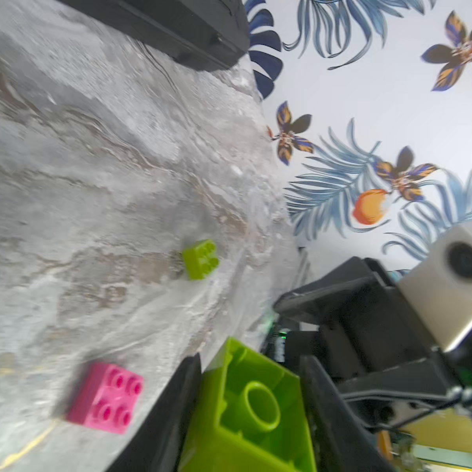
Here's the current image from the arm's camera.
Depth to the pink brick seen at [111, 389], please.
Roughly 17.1 centimeters.
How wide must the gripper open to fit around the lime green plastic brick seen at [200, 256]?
Roughly 3.5 centimeters.
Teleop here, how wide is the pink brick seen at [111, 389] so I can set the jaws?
Roughly 3.6 centimeters.
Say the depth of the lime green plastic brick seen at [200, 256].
Roughly 27.2 centimeters.
